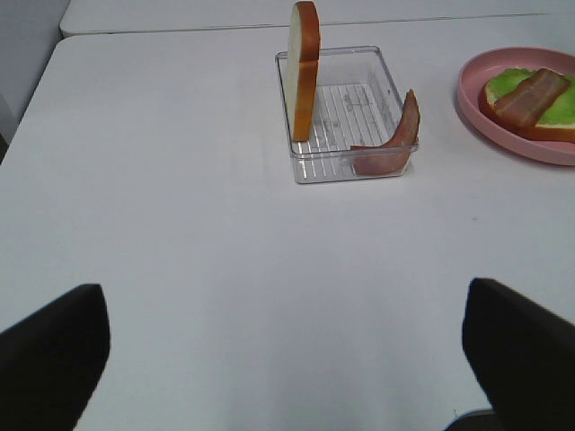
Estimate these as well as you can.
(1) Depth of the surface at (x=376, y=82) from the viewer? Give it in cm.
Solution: around 57.3 centimeters
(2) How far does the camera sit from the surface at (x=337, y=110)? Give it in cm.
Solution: around 56.8 centimeters
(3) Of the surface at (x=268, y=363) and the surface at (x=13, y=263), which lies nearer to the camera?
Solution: the surface at (x=268, y=363)
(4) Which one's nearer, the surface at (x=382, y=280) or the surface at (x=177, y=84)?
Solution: the surface at (x=382, y=280)
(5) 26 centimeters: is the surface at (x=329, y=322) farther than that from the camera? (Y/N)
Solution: Y
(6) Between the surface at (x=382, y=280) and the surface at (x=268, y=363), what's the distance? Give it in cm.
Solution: around 12.8 centimeters
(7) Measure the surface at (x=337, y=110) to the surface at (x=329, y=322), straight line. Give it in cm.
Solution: around 28.9 centimeters
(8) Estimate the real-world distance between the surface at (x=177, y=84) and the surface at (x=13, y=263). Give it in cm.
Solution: around 30.2 centimeters
